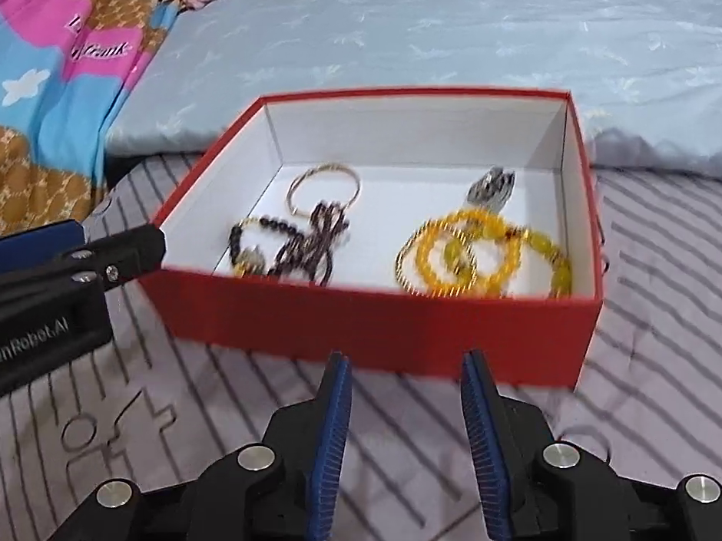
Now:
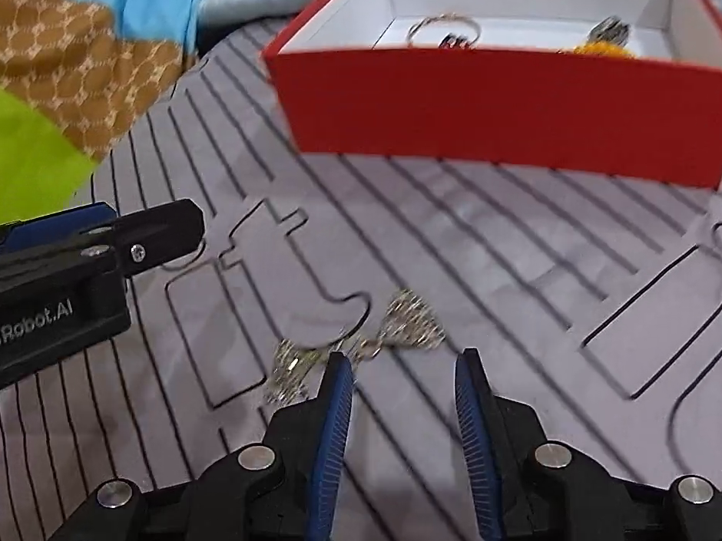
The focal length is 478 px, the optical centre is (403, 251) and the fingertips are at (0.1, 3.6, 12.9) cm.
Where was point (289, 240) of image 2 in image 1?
[162, 438]
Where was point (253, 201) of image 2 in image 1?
[134, 389]
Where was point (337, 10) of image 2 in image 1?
[217, 173]
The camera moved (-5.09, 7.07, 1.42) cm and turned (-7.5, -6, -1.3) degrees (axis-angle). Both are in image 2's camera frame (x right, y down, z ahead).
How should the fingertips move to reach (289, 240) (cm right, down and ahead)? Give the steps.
Match in image 1: (162, 438)
Lens distortion: too large to triangulate
Depth by eye ~ 22.1 cm
Right of the camera = (x - centre x) * depth / focal length = (289 - 403) * 22.1 / 478 = -5.3 cm
Down from the camera = (y - centre y) * depth / focal length = (240 - 251) * 22.1 / 478 = -0.5 cm
Offset = (right, down, depth) - fingertips = (-5.3, -0.5, 22.1) - (0.1, 3.6, 12.9) = (-5.4, -4.1, 9.2) cm
Between the fingers? no
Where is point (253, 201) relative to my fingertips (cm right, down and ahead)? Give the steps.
Match in image 1: (134, 389)
Lens distortion: too large to triangulate
Depth by eye ~ 24.5 cm
Right of the camera ~ -8.0 cm
Down from the camera ~ -2.7 cm
Offset = (right, down, depth) - fingertips = (-8.0, -2.7, 24.5) - (0.1, 3.6, 12.9) = (-8.1, -6.3, 11.6) cm
Between the fingers? no
